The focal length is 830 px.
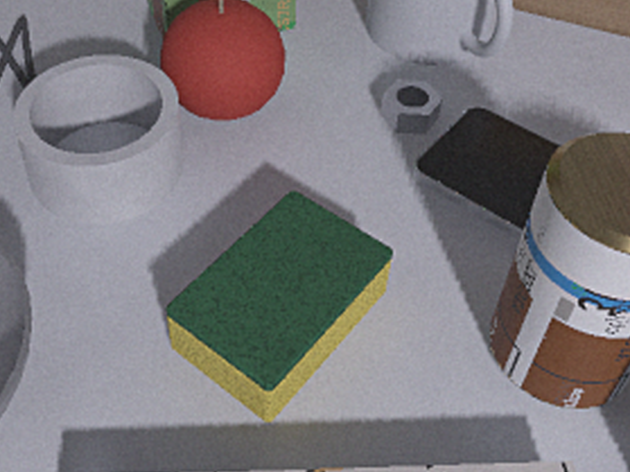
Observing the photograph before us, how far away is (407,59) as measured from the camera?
0.57m

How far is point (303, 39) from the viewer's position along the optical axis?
58.2 cm

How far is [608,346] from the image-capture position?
368 millimetres

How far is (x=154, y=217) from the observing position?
471mm

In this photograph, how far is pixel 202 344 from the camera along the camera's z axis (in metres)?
0.39

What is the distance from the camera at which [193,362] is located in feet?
1.34

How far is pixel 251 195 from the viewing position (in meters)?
0.49

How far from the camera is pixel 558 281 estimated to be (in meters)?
0.35

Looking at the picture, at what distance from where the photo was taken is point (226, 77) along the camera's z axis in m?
0.47
